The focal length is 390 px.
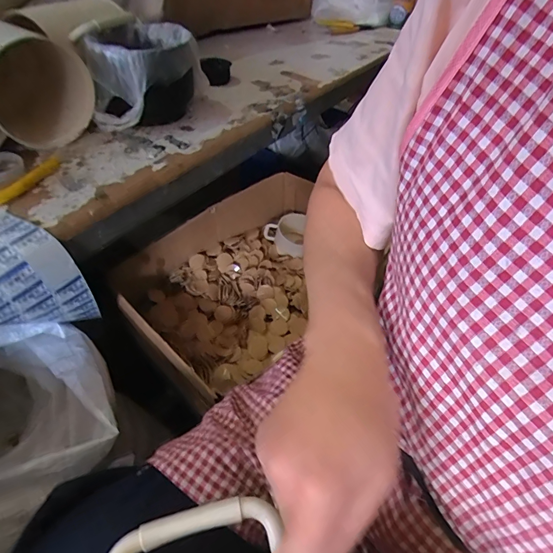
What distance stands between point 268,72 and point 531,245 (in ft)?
2.592

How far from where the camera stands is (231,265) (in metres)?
0.753

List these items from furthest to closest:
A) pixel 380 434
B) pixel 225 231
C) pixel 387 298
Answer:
1. pixel 225 231
2. pixel 387 298
3. pixel 380 434

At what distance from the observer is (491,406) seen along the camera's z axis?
200 mm

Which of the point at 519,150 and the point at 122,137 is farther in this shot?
the point at 122,137

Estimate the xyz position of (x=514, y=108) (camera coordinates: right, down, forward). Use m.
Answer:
(0.115, -0.081, 0.190)

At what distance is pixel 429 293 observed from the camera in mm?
221

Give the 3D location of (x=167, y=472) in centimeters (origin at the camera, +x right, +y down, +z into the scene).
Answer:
(-9.2, 16.5, 33.0)

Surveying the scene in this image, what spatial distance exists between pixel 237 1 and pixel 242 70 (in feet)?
0.788

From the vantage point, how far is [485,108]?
0.664 feet

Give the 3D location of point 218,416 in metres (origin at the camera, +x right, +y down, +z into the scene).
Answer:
(-0.058, 0.140, 0.394)

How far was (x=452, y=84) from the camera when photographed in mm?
217

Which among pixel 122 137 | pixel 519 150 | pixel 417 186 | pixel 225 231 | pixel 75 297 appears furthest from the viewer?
pixel 225 231

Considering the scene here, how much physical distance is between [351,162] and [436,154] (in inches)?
5.15

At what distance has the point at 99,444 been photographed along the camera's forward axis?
1.458 feet

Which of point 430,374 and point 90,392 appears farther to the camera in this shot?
point 90,392

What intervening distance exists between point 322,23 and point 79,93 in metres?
0.774

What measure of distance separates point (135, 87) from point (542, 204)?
523mm

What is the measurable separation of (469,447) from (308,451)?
0.098 metres

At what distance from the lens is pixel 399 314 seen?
0.856ft

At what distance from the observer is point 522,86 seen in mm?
187

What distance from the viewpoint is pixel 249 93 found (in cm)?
79.0
